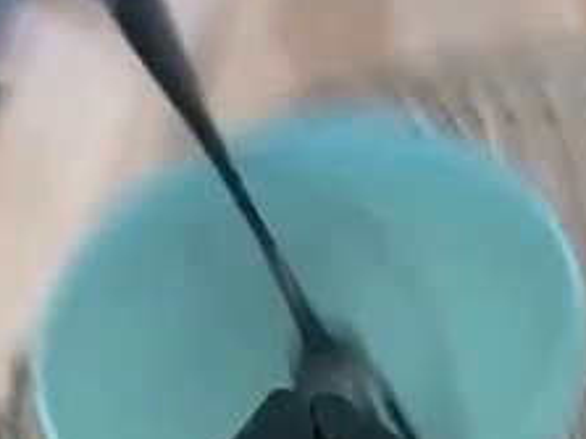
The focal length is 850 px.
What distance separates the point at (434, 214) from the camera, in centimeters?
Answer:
around 26.9 cm
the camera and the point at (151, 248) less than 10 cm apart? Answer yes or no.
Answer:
no
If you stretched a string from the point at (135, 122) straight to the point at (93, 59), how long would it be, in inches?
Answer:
around 2.6 in
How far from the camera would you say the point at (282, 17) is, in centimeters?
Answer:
around 44.5 cm
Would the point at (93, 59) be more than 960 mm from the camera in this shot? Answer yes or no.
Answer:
no
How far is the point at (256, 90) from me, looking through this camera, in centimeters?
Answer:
around 40.7 cm
